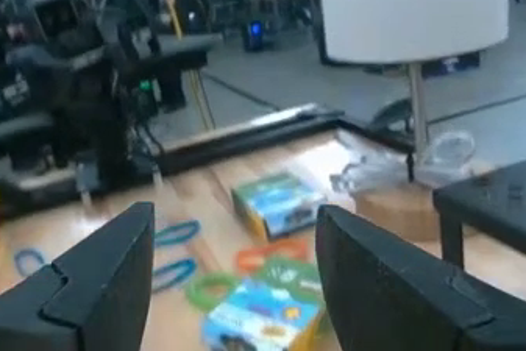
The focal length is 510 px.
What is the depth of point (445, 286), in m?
0.07
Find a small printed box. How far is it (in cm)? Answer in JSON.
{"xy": [258, 329], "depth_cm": 35.3}
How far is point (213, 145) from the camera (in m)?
0.82
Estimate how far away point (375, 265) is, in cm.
7.8
